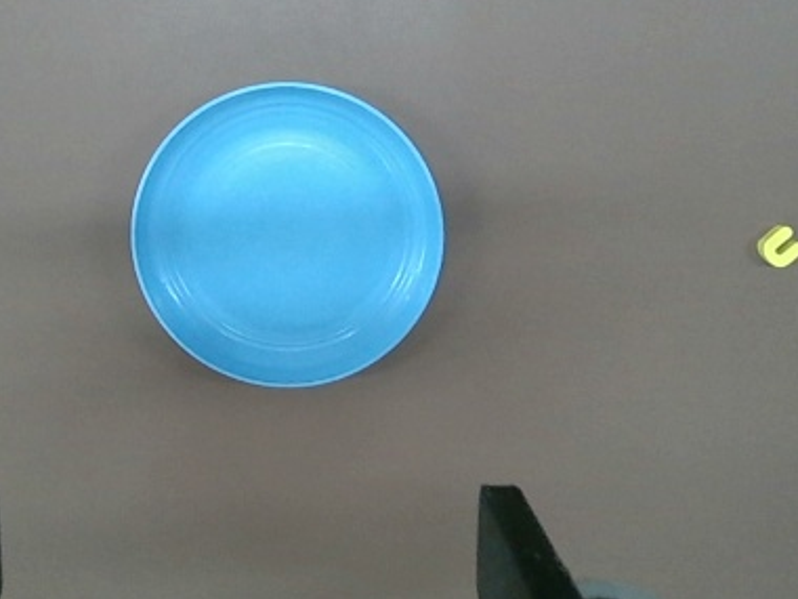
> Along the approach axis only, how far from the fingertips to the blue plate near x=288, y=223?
Close to 37.3 cm.
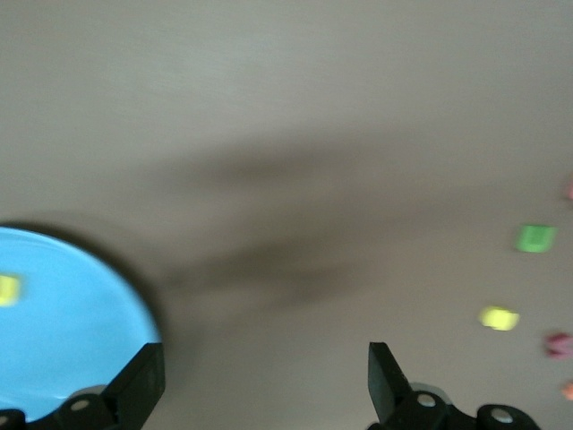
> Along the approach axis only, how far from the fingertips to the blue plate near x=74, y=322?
Close to 10.2 cm.
